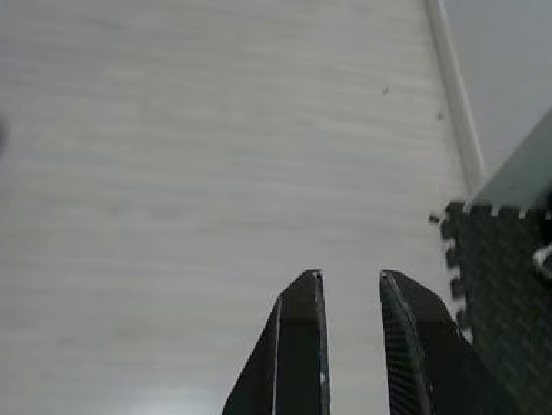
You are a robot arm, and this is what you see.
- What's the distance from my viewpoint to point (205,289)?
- About 84.2 cm from the camera.
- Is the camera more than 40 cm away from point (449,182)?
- Yep
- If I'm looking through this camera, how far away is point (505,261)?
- It's about 93.5 cm away.
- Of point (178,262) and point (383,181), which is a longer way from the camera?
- Point (383,181), by depth.
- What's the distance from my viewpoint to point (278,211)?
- That's 92.4 cm.
